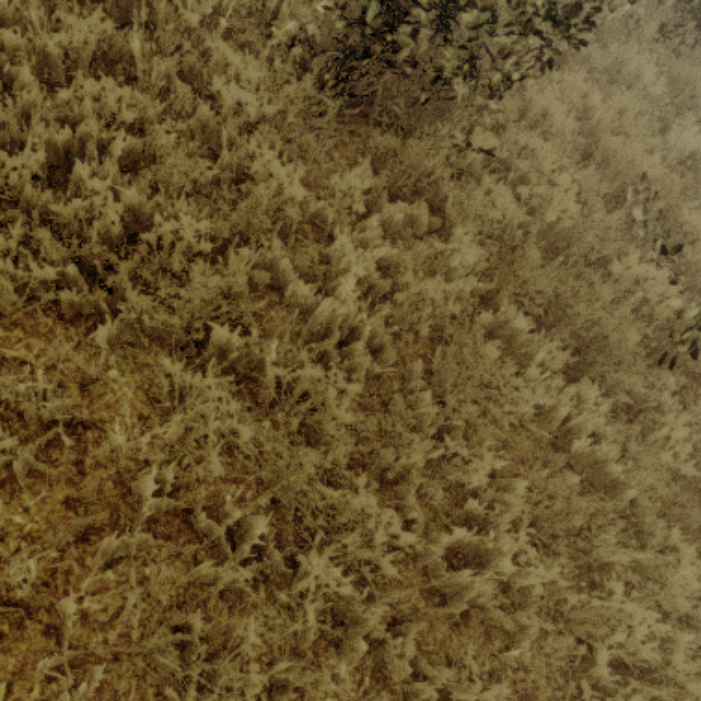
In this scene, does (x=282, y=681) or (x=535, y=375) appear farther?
(x=535, y=375)

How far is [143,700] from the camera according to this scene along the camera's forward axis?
109 inches

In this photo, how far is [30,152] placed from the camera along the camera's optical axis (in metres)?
3.55

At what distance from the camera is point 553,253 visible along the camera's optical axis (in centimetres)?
564

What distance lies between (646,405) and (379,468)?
8.68ft

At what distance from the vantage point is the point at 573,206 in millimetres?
5069

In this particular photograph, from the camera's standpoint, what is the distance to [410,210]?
490 centimetres

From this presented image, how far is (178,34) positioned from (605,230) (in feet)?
12.4

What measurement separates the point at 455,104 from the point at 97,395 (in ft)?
12.0

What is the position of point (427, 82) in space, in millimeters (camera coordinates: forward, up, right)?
(4914, 2146, 613)

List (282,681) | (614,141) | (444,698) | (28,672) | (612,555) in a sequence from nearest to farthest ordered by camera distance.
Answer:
(28,672)
(282,681)
(444,698)
(612,555)
(614,141)

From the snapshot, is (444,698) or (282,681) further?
(444,698)

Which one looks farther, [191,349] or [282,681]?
[191,349]

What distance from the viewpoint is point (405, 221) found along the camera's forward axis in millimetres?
4990

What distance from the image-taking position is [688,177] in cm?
677

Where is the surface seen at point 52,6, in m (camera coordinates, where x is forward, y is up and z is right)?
(4.48, 2.55, -2.22)

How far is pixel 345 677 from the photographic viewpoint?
10.5 ft

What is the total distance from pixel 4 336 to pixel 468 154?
3835 millimetres

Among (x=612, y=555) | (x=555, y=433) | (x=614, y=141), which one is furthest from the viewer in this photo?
(x=614, y=141)

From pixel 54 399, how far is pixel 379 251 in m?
2.42

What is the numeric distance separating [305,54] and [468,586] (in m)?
4.00

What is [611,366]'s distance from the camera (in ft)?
15.2

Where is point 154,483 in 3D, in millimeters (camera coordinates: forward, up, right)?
(3263, -747, -1100)
